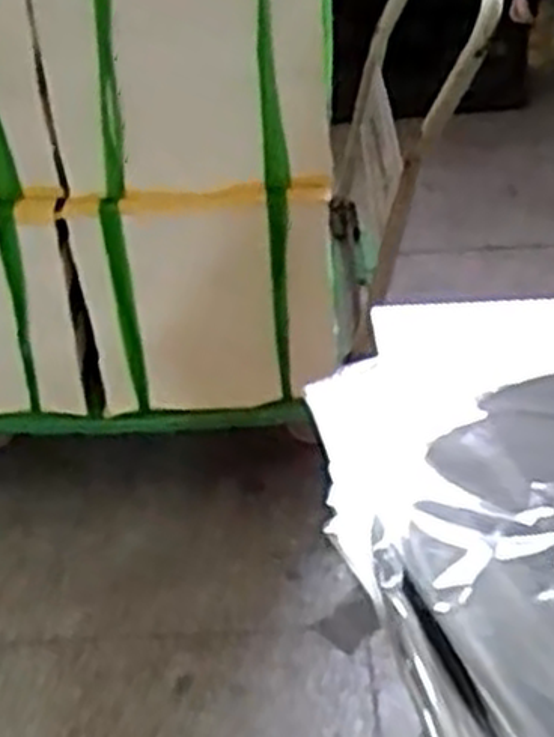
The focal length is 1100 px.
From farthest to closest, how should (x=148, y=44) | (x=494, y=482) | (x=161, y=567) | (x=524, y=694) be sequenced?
(x=161, y=567), (x=148, y=44), (x=494, y=482), (x=524, y=694)

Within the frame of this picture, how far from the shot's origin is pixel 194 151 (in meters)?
1.47

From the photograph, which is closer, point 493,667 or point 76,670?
point 493,667

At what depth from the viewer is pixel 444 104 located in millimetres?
1466

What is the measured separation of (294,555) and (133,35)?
821mm

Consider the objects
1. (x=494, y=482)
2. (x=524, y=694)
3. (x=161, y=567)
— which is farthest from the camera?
(x=161, y=567)

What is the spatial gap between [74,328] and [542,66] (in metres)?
1.67

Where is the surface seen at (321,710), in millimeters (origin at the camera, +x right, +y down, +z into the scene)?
(59, 465, 1546)

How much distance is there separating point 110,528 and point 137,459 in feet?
0.47

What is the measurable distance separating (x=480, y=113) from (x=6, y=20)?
5.204ft

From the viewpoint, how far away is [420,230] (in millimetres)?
2383

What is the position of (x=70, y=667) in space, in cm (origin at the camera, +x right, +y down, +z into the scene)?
(-28.9, 41.4, 156.3)

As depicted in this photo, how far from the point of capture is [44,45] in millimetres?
1388

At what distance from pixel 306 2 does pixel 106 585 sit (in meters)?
0.93

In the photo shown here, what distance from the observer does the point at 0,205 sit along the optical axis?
1.53 metres

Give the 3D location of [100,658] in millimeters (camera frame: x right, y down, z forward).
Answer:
(-253, 411, 1600)

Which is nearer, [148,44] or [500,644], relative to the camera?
[500,644]

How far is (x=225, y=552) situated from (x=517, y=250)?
0.98 metres

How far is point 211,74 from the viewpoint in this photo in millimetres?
1391

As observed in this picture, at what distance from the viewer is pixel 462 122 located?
8.750 feet

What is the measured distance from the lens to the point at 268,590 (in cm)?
169.6

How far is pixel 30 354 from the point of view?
1.65 meters

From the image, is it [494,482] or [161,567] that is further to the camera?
[161,567]
